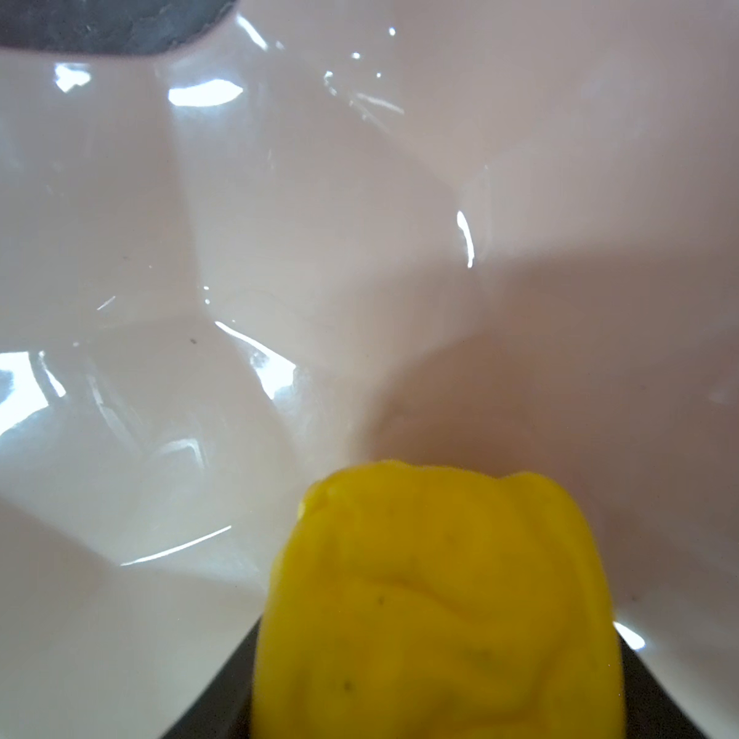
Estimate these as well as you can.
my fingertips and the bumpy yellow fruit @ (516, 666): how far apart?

3.6 cm

